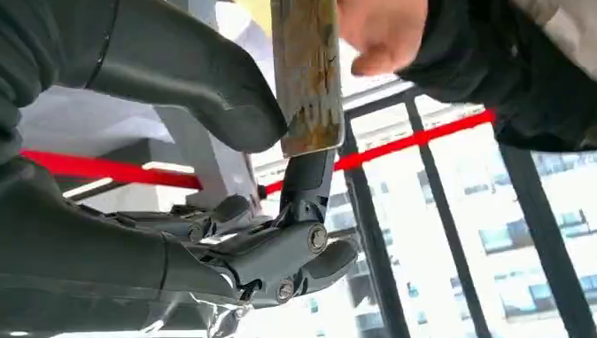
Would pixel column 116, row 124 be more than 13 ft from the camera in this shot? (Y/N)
N.
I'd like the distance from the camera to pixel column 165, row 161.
10.2 ft.
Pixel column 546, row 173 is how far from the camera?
10.0 ft.
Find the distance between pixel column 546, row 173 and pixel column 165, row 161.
10.0 ft.
